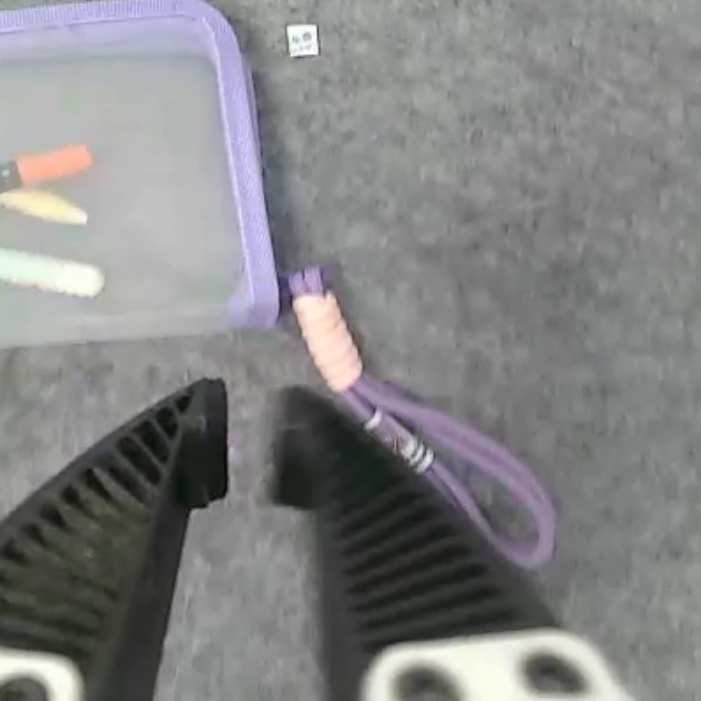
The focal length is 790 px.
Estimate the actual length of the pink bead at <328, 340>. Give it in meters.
~0.038 meters.
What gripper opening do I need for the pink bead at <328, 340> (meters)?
~0.016 meters.
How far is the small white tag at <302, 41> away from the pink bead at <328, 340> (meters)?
~0.127 meters.
